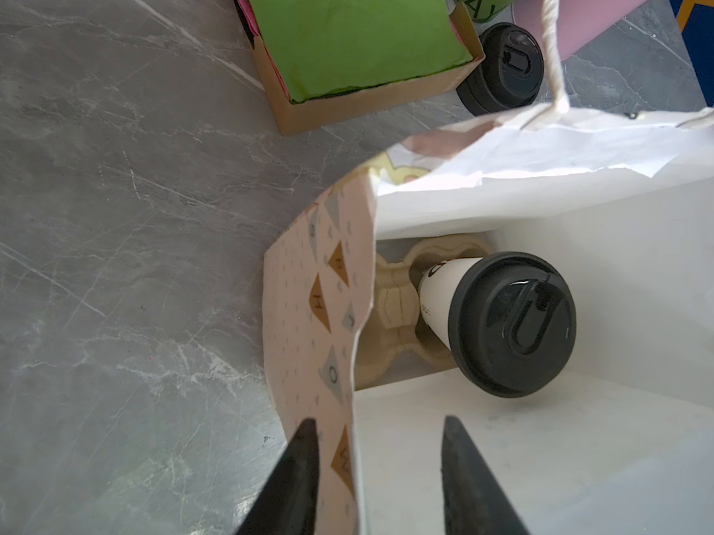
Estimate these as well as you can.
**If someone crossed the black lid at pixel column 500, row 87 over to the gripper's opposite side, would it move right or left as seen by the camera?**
left

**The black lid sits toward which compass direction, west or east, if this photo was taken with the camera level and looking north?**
east

